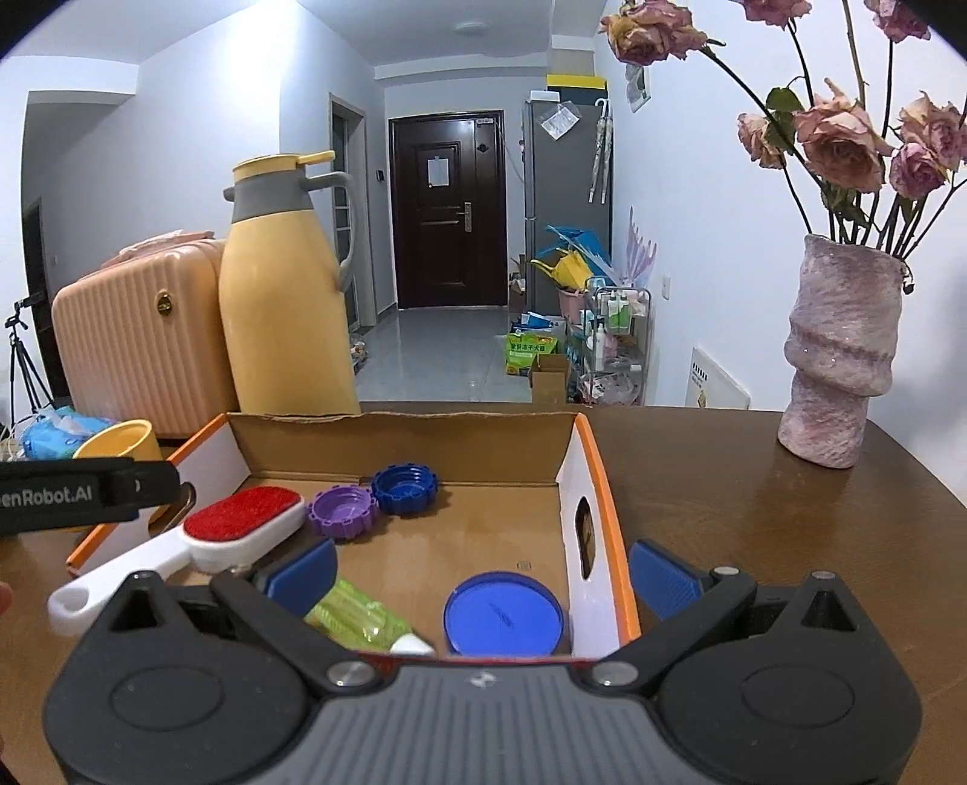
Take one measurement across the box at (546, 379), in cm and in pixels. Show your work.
Physical size ≈ 18.1 cm
Edges: (529, 379), (568, 379)
Apparent size = 568 - 529 = 39 px
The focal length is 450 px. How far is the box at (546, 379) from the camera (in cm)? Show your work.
Distance = focal length * physical size / apparent size = 450 * 18.1 / 39 = 208.8 cm
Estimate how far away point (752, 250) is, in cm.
90.0
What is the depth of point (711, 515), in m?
0.339
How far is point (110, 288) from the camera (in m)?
0.366
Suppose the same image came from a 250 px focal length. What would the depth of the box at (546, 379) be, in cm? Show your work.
Distance = focal length * physical size / apparent size = 250 * 18.1 / 39 = 116.0 cm
